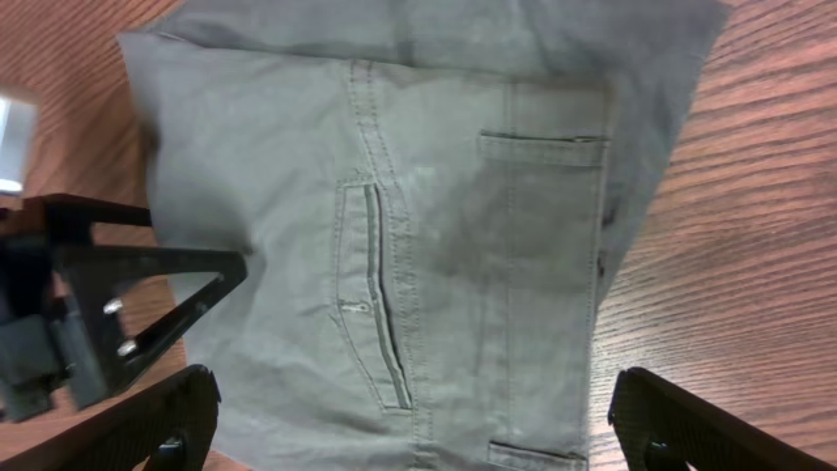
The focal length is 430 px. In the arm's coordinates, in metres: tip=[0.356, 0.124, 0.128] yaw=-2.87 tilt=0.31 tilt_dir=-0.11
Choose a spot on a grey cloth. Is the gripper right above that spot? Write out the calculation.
Grey cloth: pixel (428, 194)
Going straight down, the gripper lands at: (488, 229)
Error right in the picture ≈ -0.031 m
Error up in the picture ≈ 0.015 m
Picture right, in the arm's axes = (cos(yaw), sin(yaw)) = (cos(-2.87), sin(-2.87)) = (-0.963, -0.268)
Picture up, in the arm's axes = (-sin(yaw), cos(yaw)) = (0.268, -0.963)
Move = error right × picture right + error up × picture up = -0.031 × (-0.963, -0.268) + 0.015 × (0.268, -0.963) = (0.034, -0.006) m
Target = tip + move = (0.356, 0.124) + (0.034, -0.006) = (0.390, 0.118) m
Length of the move = √(0.034² + (-0.006)²) = 0.035 m
Lined up (within 0.02 m)? 0.035 ≥ 0.02, so no
